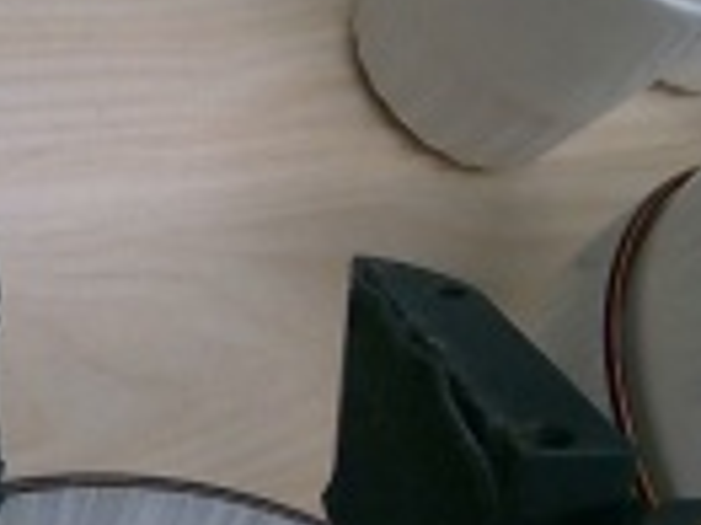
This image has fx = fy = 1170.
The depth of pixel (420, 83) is 11 inches.
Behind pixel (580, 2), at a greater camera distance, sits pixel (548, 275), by 2 inches.
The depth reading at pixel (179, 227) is 9 inches.
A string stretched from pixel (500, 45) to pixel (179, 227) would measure 3 inches.
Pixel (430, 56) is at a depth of 11 inches.
